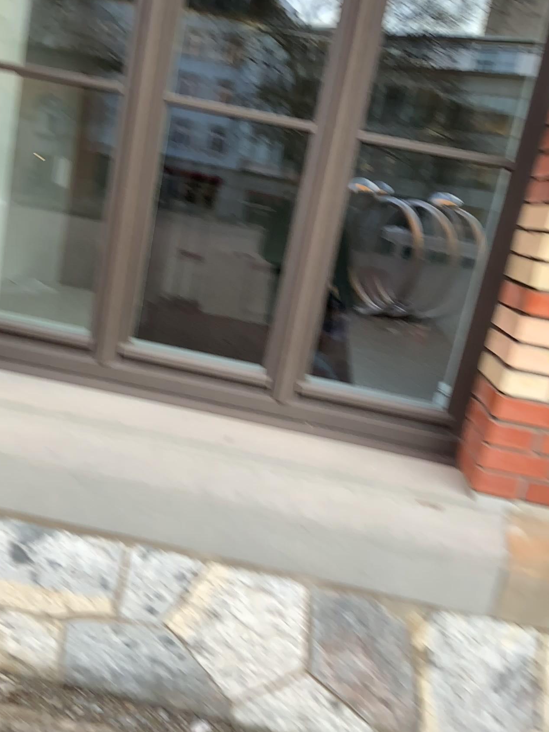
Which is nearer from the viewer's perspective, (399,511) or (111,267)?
(399,511)

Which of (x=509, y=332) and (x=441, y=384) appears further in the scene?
(x=441, y=384)

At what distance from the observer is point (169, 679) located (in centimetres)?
205

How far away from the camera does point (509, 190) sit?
6.48ft

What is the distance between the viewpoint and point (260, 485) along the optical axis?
1907 mm

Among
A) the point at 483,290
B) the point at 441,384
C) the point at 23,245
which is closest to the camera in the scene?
the point at 483,290

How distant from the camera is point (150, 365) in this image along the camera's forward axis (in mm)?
2175

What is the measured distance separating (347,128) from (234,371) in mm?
809

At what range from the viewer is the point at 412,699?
1.99 meters

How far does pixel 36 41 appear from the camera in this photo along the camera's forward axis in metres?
3.99

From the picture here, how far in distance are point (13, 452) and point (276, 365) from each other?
2.63 feet

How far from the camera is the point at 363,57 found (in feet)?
6.28

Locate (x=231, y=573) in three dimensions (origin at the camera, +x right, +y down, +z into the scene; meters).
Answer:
(-0.12, 0.58, 1.94)

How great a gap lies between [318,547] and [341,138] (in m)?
1.15

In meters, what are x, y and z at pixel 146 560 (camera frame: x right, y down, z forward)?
(-0.36, 0.54, 1.94)

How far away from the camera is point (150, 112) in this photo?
197 centimetres

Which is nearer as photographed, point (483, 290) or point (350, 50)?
point (350, 50)

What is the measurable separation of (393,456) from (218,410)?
0.54 metres

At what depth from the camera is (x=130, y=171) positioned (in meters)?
1.99

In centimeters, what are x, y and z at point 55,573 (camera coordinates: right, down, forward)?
(-62, 59, 197)

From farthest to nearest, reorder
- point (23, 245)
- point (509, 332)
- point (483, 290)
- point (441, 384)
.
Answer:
point (23, 245)
point (441, 384)
point (483, 290)
point (509, 332)

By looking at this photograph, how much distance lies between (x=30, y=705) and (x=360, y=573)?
99cm

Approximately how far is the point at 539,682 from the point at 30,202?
3.90 metres
